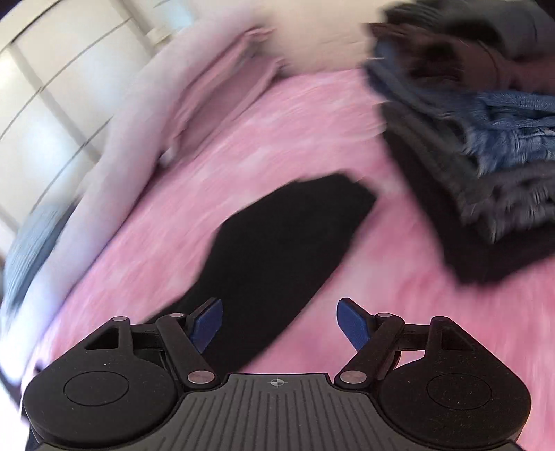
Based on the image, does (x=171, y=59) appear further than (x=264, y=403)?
Yes

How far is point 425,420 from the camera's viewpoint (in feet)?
0.127

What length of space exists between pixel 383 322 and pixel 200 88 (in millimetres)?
651

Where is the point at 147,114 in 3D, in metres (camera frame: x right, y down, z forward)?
(-0.304, -0.295, 0.486)

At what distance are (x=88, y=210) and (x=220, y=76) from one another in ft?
1.512

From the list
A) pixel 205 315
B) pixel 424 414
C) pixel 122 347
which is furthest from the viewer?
pixel 205 315

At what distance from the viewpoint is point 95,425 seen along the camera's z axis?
3.3 centimetres

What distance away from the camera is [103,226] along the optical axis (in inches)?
19.16

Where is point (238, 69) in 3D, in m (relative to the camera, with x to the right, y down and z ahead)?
(-0.114, -0.475, 0.590)

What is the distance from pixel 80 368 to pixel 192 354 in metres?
0.035

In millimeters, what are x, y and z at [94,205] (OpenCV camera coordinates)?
(-413, -83, 465)

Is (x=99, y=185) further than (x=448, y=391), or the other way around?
(x=99, y=185)

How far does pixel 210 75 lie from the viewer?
1.775 ft

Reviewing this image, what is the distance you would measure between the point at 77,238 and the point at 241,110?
1.683 feet

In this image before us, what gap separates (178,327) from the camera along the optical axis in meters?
0.084

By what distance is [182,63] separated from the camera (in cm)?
49.1

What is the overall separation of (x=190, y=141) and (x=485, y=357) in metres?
0.650

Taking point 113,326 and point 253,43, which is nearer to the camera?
point 113,326

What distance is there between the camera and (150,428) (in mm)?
38

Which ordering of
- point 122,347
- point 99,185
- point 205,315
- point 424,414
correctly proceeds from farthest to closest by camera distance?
point 99,185
point 205,315
point 122,347
point 424,414

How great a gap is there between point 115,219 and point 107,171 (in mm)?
111

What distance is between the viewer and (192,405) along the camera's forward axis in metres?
0.046

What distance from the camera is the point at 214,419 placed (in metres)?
0.043
